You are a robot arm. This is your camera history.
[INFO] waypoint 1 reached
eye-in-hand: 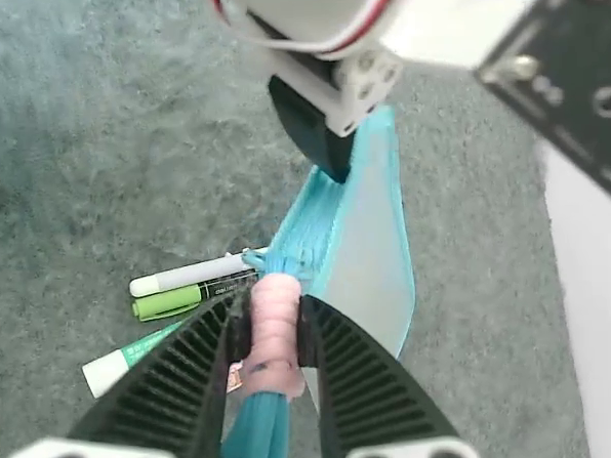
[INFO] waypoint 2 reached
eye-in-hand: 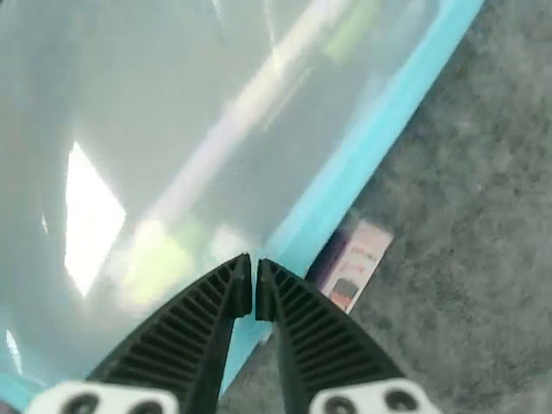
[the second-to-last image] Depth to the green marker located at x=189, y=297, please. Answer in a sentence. Judging by eye, the green marker located at x=189, y=297 is 288 millimeters from the camera.
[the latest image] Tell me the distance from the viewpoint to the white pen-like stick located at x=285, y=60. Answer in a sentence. The distance from the camera to the white pen-like stick located at x=285, y=60 is 146 millimeters.
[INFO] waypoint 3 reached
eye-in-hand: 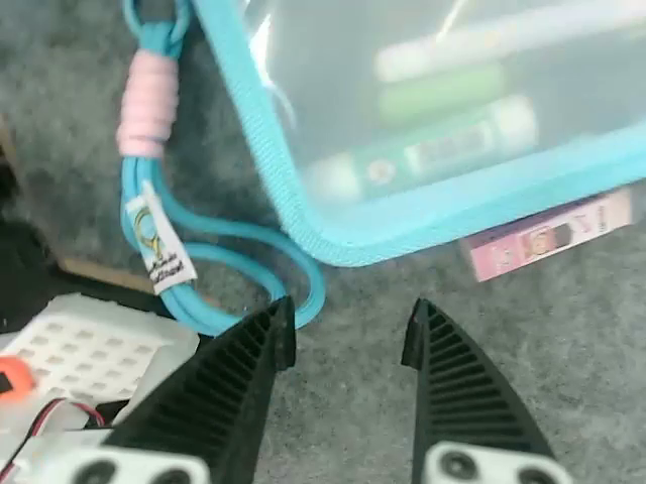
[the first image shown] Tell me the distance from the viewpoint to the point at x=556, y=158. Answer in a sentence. The point at x=556, y=158 has a depth from the camera of 481 millimeters.
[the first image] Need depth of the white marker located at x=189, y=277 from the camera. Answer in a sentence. The picture puts the white marker located at x=189, y=277 at a depth of 290 millimeters.
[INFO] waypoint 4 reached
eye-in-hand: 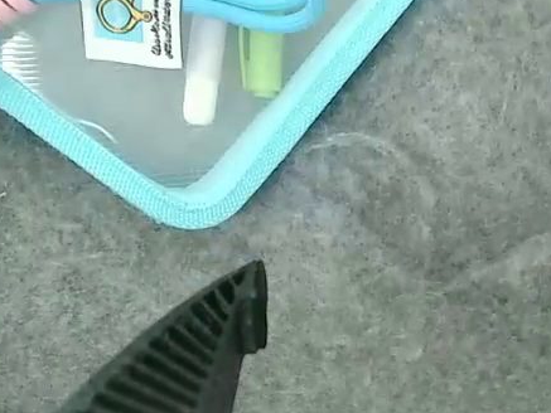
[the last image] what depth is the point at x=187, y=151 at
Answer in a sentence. The distance between the lens and the point at x=187, y=151 is 211 millimeters.
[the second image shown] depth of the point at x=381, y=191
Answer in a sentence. In camera coordinates, the point at x=381, y=191 has a depth of 157 millimeters.
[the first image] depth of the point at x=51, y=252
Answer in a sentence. In camera coordinates, the point at x=51, y=252 has a depth of 261 millimeters.
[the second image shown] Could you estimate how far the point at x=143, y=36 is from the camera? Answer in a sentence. The z-distance from the camera to the point at x=143, y=36 is 142 millimeters.
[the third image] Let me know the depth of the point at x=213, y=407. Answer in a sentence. The picture puts the point at x=213, y=407 at a depth of 91 millimeters.
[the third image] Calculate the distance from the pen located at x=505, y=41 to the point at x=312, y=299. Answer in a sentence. Measured in 3D, the distance from the pen located at x=505, y=41 to the point at x=312, y=299 is 114 millimeters.
